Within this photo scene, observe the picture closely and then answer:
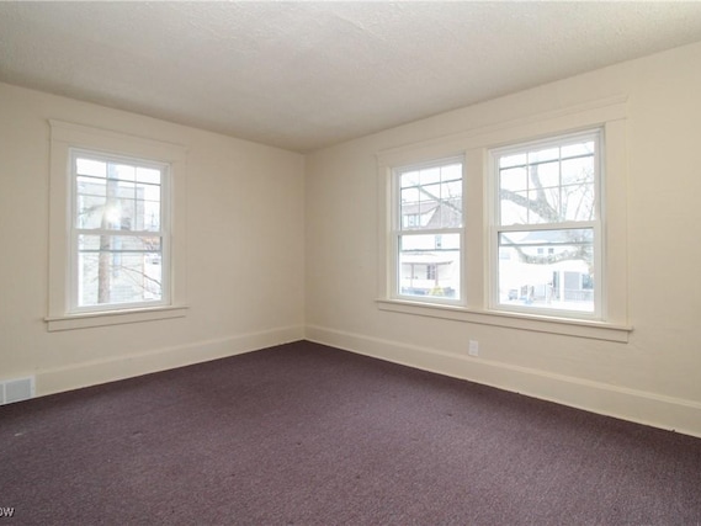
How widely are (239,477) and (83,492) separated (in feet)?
2.48

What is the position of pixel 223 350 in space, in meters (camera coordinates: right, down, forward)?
(-1.45, 1.00, 4.33)

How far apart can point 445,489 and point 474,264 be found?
2.07 metres

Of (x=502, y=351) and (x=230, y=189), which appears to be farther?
(x=230, y=189)

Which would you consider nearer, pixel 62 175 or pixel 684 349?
pixel 684 349

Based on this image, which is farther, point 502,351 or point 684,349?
point 502,351

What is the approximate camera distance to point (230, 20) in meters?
2.21

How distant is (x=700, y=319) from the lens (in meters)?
2.54

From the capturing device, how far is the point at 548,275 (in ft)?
10.5

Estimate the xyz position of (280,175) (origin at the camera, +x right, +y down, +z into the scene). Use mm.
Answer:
(-908, -1125, 4918)

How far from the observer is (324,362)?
4111mm

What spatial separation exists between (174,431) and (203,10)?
2.58m

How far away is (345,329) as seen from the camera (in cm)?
468

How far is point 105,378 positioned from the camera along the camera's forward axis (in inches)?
136

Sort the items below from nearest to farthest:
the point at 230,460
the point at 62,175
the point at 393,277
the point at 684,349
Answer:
the point at 230,460 → the point at 684,349 → the point at 62,175 → the point at 393,277

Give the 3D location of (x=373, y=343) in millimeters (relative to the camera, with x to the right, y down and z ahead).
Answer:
(261, 907, 4357)

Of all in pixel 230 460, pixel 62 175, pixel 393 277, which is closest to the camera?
pixel 230 460

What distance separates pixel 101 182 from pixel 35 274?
0.98 metres

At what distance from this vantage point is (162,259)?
12.8ft

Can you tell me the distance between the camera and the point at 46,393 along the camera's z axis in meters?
3.13

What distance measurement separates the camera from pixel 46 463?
6.93 ft

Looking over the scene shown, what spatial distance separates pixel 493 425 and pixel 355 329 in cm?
215

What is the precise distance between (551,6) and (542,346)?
236 cm
